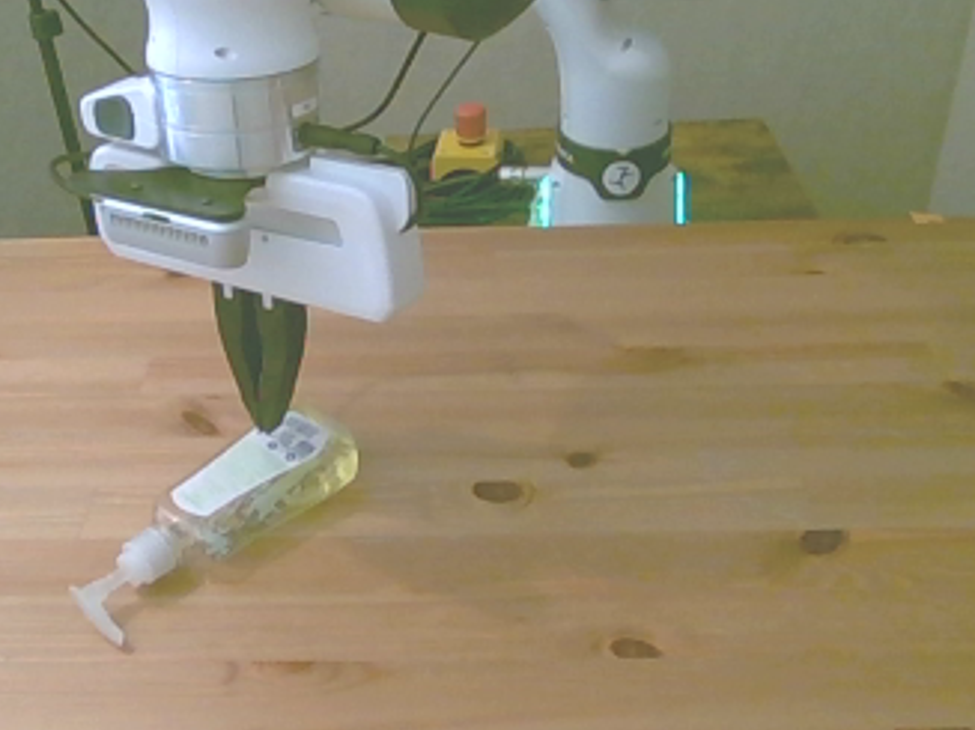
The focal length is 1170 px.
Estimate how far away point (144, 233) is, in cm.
65.9
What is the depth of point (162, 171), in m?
0.628
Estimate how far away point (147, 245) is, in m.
0.662
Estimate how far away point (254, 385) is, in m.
0.678
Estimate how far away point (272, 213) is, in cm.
60.8
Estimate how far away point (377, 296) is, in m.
0.593
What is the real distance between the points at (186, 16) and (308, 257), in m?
0.134
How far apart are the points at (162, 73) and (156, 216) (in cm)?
10.1
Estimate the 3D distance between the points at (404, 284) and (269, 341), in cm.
9.9
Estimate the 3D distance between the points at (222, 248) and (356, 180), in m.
0.101
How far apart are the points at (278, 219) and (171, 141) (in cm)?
6.6
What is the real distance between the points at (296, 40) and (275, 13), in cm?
1.9
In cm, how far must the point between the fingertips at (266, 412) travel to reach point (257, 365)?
4.2
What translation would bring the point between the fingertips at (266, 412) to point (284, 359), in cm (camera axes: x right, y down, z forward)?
1.4, -3.3, -2.6
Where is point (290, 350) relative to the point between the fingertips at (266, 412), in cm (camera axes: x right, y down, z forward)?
1.7, -3.8, -2.4
